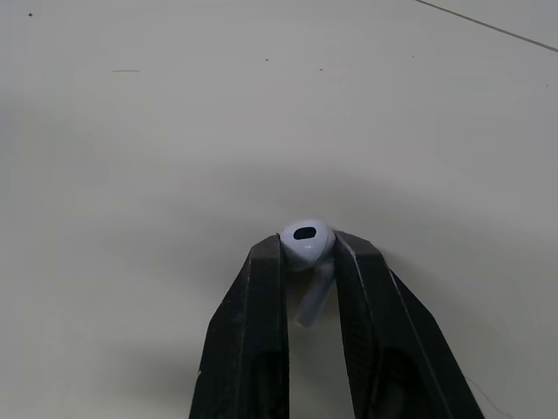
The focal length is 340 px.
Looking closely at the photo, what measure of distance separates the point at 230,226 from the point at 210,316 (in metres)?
0.027

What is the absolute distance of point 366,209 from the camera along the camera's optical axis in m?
0.105

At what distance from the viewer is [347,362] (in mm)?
76

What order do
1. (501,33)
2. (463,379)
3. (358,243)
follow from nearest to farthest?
(463,379), (358,243), (501,33)

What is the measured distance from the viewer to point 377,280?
7.1 cm

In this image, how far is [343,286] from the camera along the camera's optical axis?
3.24 inches

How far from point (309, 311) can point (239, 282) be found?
0.027 metres

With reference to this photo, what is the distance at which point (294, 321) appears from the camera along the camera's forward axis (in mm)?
91

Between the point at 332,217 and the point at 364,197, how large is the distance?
0.041ft

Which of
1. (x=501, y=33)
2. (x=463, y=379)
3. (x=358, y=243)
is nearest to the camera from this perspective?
(x=463, y=379)

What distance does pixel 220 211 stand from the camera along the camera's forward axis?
0.341 ft

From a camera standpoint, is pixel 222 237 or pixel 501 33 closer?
pixel 222 237

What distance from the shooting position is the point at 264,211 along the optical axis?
0.104 m

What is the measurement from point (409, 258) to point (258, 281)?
0.172 ft

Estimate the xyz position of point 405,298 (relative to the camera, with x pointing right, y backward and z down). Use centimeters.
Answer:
(2.5, -6.8, 1.8)

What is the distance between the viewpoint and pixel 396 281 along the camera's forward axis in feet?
0.234

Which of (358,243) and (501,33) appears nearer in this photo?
(358,243)

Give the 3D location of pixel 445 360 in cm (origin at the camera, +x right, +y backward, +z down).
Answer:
(2.9, -6.0, 2.7)

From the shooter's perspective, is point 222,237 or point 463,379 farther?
point 222,237

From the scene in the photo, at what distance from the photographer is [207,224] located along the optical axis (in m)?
0.103

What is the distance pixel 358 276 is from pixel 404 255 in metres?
0.036

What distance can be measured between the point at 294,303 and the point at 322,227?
0.073ft

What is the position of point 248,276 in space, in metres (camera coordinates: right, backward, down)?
(-0.007, -0.073, 0.014)
